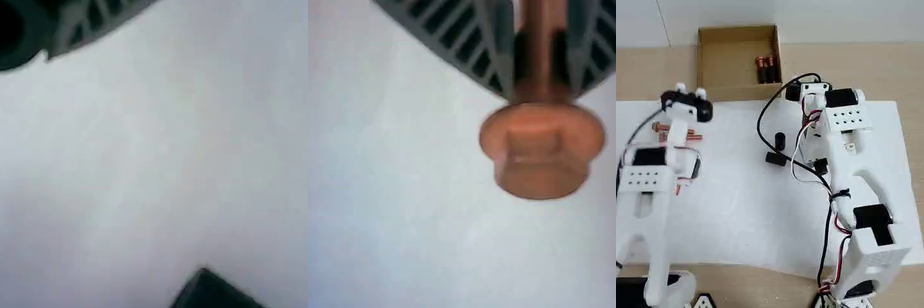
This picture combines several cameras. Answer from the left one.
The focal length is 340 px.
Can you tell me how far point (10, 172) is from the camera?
0.617 ft

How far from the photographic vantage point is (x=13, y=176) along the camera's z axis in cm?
18.9

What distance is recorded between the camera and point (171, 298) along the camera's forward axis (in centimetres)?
23.4

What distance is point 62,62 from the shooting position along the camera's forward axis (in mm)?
161
